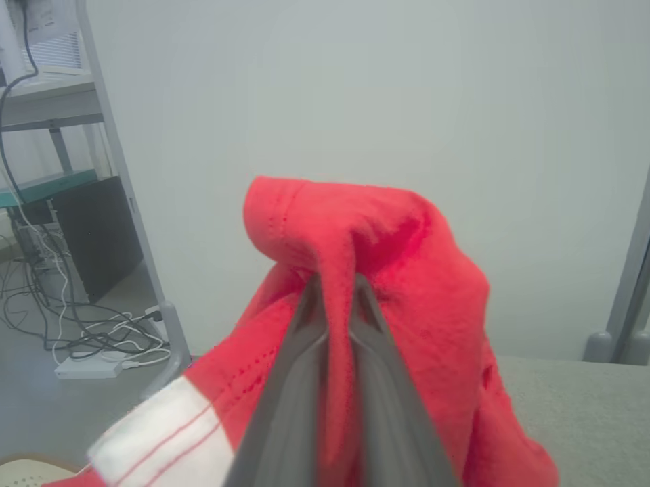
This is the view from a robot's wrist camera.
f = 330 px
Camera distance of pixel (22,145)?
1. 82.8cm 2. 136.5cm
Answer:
2. 136.5cm
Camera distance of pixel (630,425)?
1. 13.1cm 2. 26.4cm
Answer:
2. 26.4cm
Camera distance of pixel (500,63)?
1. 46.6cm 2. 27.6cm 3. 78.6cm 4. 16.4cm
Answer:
1. 46.6cm
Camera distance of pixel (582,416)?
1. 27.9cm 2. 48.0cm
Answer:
1. 27.9cm
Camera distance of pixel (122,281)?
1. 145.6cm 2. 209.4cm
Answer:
1. 145.6cm
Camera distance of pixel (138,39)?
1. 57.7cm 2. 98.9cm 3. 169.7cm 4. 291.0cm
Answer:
1. 57.7cm
